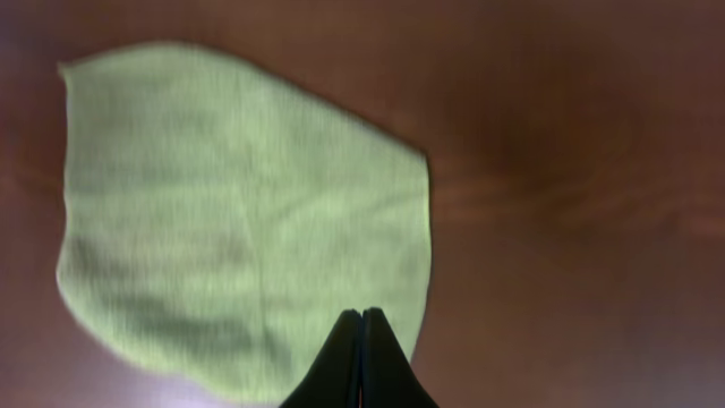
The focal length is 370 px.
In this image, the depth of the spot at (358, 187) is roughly 31.7 centimeters.
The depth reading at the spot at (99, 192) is 31.1 centimeters.
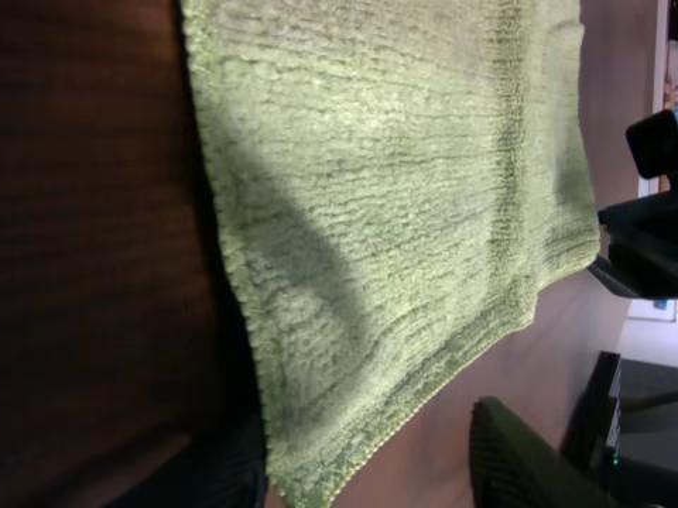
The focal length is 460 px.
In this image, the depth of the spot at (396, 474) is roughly 15.0 centimeters.
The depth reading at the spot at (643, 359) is 303.7 centimeters.
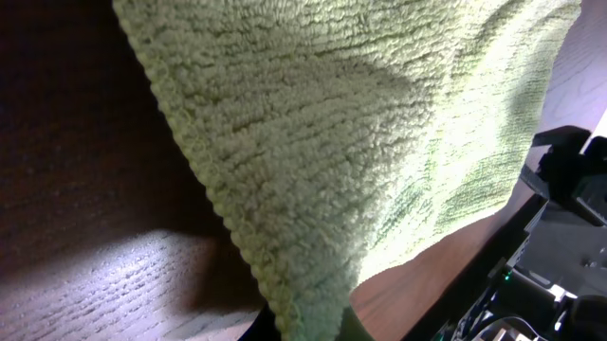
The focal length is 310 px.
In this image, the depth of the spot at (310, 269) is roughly 8.1 centimeters.
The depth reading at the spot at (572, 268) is 305.8 centimeters.
